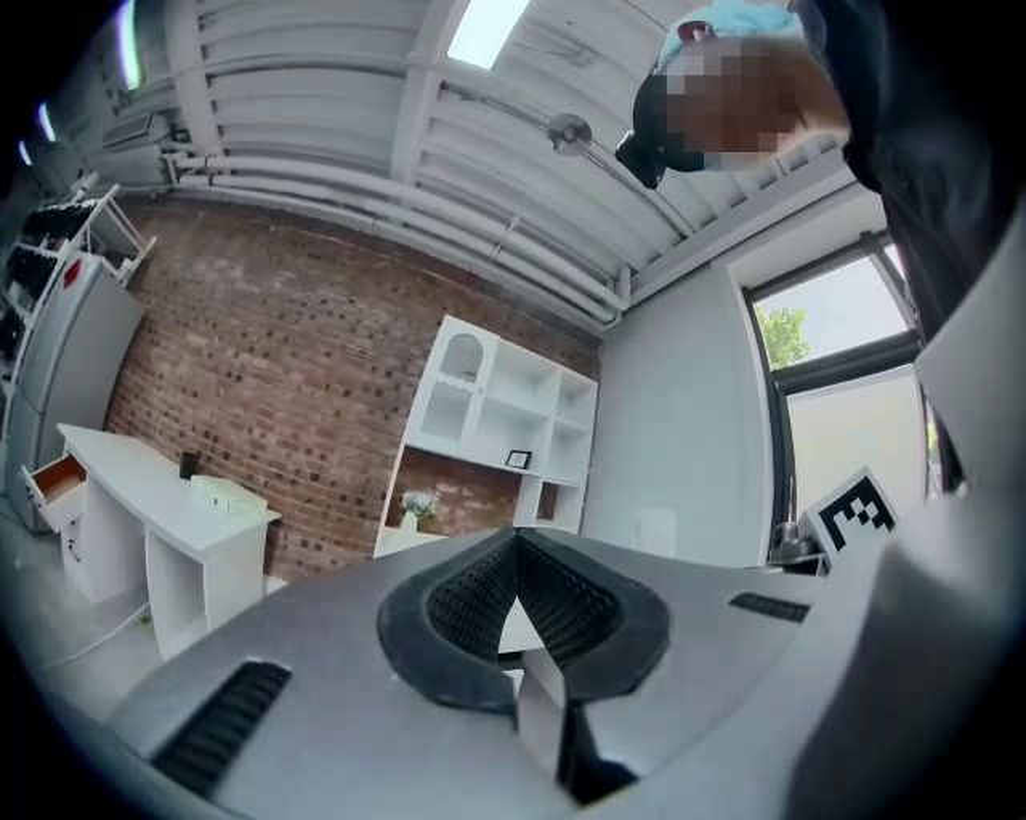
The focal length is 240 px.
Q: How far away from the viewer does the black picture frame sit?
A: approx. 133.9 centimetres
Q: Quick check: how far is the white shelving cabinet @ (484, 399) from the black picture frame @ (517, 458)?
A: approx. 39.9 centimetres
